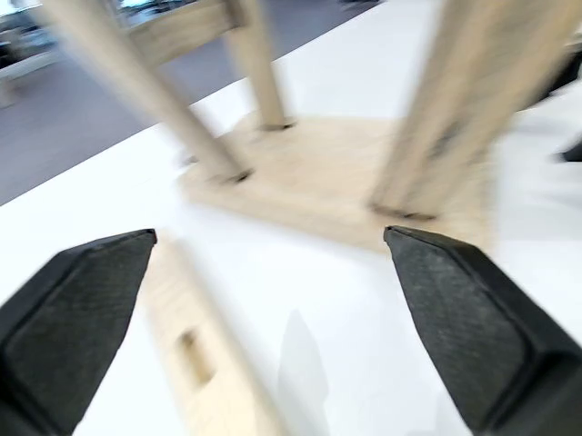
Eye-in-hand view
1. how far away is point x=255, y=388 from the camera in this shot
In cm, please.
13.4 cm
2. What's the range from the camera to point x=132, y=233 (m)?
0.088 m
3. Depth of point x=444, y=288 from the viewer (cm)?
6.5 cm
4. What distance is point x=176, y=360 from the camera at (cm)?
15.1 cm
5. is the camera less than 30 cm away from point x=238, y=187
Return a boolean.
true
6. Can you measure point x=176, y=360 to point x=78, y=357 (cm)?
10.0 cm
